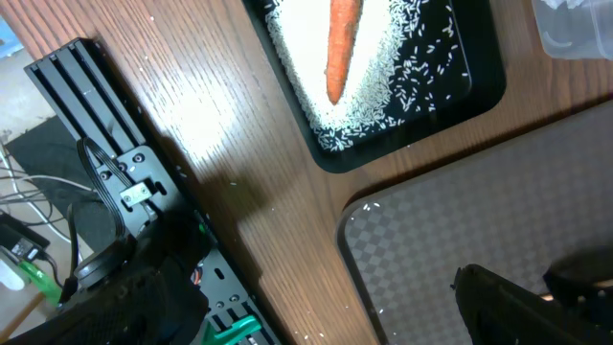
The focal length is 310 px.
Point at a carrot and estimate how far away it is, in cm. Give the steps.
Position in the image: (337, 80)
Edges: (327, 50), (351, 52)
Size in pixels = sqrt((351 - 327)**2 + (52 - 50)**2) = 24 px
True size ~ 2.2 cm
Depth = focal length * true size / size in pixels = 310 * 2.2 / 24 = 28.4 cm
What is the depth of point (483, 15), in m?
0.265
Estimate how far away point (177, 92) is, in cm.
30.4
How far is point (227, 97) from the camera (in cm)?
30.8
